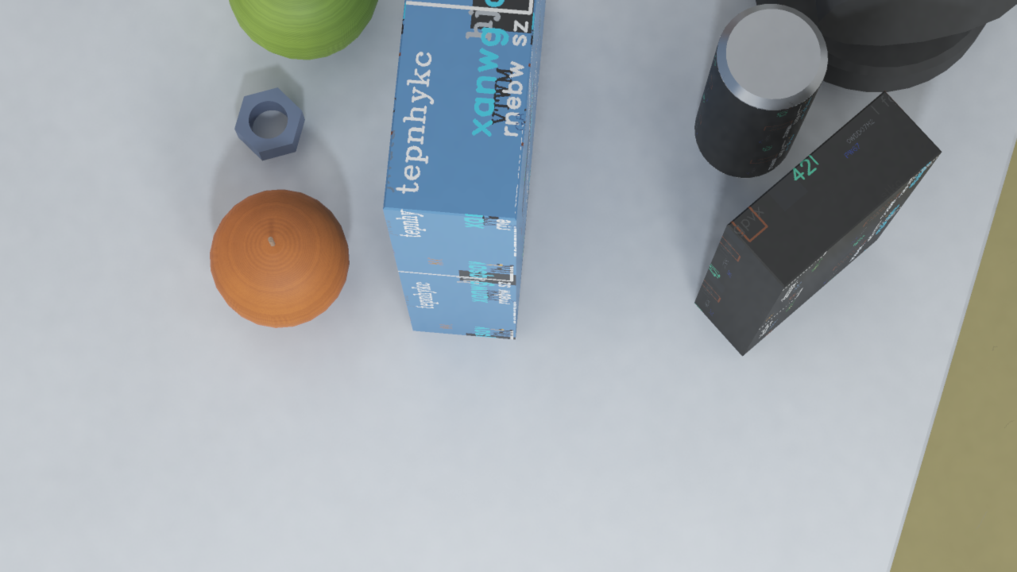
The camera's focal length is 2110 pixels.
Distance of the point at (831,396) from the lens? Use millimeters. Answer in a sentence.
The point at (831,396) appears at a camera distance of 1103 millimetres.

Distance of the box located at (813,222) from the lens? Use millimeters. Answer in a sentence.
The box located at (813,222) appears at a camera distance of 943 millimetres.

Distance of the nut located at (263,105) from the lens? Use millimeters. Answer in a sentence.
The nut located at (263,105) appears at a camera distance of 1125 millimetres.

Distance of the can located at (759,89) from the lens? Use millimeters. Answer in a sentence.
The can located at (759,89) appears at a camera distance of 999 millimetres.

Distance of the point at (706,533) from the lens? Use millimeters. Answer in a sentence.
The point at (706,533) appears at a camera distance of 1089 millimetres.

